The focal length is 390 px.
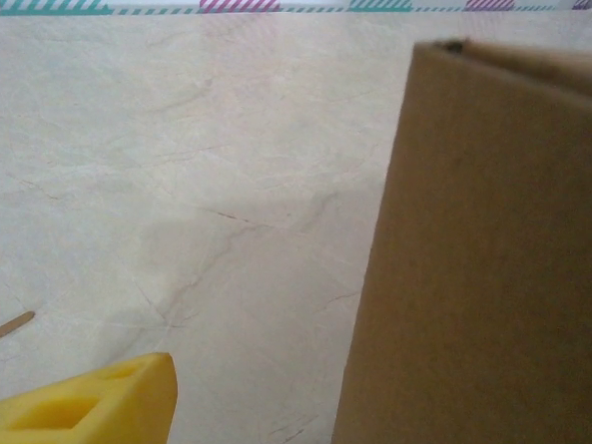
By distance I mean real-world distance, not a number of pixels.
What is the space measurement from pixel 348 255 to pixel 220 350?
8.3cm

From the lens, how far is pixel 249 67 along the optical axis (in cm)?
32.3

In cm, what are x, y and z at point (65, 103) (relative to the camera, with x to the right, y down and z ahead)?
(-15.4, -7.9, 26.1)

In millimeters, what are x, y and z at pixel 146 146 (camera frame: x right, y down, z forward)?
(-93, -47, 244)

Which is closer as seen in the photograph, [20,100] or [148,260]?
[148,260]

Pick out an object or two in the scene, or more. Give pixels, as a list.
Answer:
- upright brown panel (494, 266)

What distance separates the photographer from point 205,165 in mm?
240

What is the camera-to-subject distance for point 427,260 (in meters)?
0.063

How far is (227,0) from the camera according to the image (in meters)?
0.409

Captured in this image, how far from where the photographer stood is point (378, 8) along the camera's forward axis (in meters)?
0.475

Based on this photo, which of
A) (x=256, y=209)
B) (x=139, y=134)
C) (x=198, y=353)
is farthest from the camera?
(x=139, y=134)

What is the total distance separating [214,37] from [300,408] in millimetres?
316

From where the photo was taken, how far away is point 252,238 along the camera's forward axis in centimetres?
20.8

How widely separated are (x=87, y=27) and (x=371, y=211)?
0.287 m

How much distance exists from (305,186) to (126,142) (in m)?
0.115

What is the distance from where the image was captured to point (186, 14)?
0.370m

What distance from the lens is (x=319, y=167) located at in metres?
0.253

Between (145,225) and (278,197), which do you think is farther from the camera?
(278,197)
